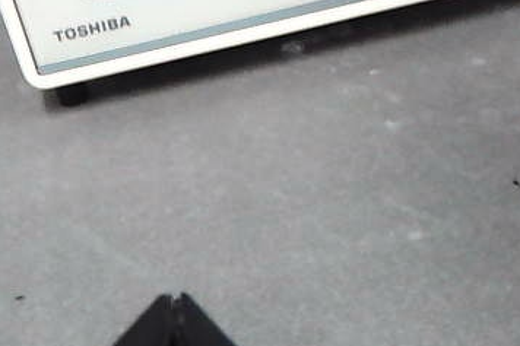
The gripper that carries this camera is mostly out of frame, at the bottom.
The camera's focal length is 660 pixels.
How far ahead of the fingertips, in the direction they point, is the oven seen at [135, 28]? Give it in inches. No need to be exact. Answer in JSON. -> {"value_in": 11}
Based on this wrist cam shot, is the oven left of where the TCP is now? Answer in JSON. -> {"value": true}
